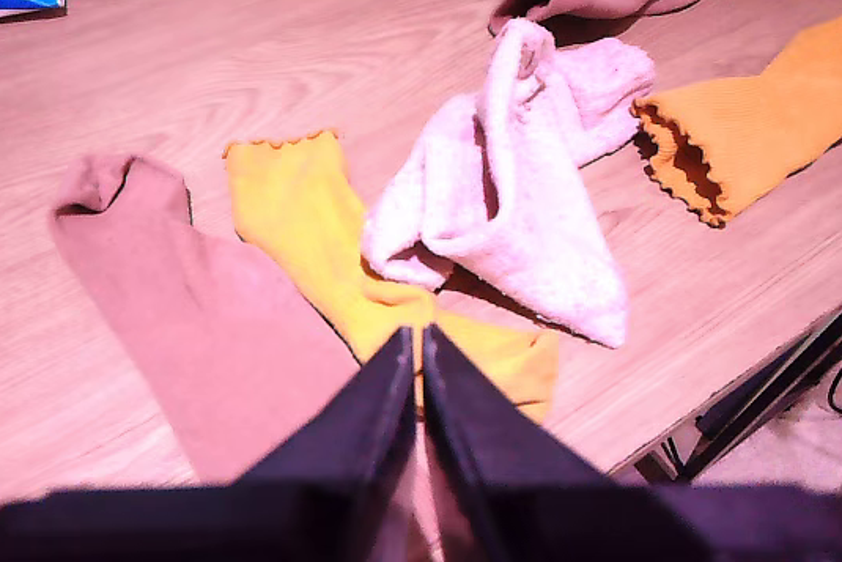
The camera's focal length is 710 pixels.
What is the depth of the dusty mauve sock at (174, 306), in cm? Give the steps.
True size ≈ 7.3 cm
Opposite edges: (124, 346), (251, 245)
Size in pixels = √((251 − 124)² + (346 − 245)²) = 162 px
Depth = focal length × true size ÷ size in pixels = 710 × 7.3 ÷ 162 = 32.0 cm
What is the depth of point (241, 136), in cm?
42.1
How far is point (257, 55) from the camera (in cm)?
47.0
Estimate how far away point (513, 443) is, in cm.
8.8
